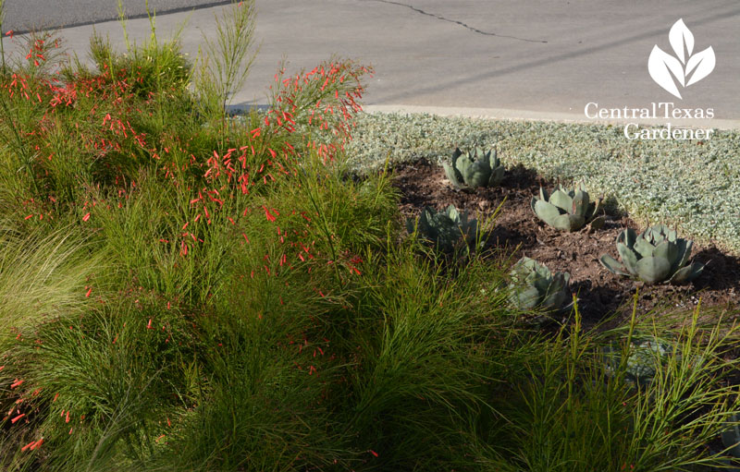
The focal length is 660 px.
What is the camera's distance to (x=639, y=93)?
22.2ft

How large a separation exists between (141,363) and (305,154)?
1.49 meters

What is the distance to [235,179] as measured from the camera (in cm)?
350

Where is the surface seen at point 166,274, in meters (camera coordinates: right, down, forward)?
(-0.80, 0.15, 2.60)

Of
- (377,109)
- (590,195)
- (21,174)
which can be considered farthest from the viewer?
(377,109)

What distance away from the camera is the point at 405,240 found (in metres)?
3.25

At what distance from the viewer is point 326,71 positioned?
416 centimetres

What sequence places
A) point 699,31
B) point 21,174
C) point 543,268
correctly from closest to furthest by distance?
point 543,268 → point 21,174 → point 699,31

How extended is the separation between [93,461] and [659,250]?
263cm

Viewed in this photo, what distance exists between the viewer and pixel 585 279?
137 inches

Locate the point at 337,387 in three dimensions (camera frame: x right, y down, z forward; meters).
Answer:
(-0.12, 0.54, 2.36)

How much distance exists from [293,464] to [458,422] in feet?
1.88

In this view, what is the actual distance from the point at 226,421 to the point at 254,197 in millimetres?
1453

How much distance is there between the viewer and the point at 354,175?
4.67 m

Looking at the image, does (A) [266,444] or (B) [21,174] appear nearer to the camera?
(A) [266,444]

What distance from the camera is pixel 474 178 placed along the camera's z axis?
14.2 feet

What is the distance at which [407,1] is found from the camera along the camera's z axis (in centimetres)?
1202

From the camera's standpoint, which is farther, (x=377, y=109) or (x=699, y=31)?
(x=699, y=31)

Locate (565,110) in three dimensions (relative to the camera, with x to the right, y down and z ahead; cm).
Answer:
(189, -121, 641)

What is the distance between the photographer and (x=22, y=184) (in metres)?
3.49

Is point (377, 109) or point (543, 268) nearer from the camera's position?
point (543, 268)

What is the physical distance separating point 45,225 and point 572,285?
106 inches

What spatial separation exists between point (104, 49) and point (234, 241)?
4.07 meters
